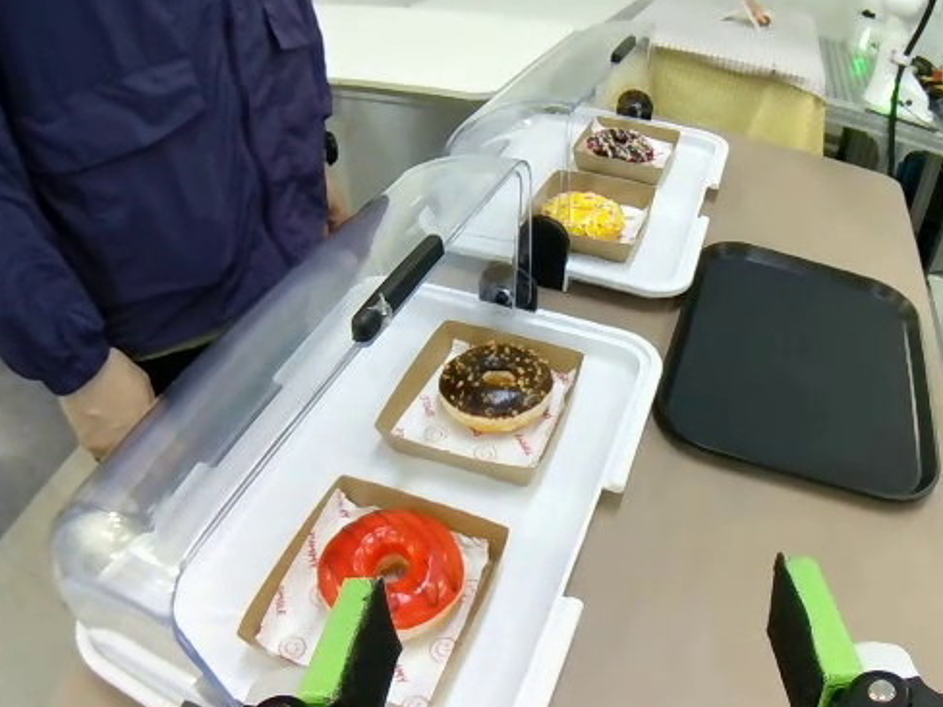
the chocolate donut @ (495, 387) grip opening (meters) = 0.090
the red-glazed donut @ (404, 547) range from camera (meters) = 0.436
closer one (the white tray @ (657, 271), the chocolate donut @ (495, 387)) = chocolate donut
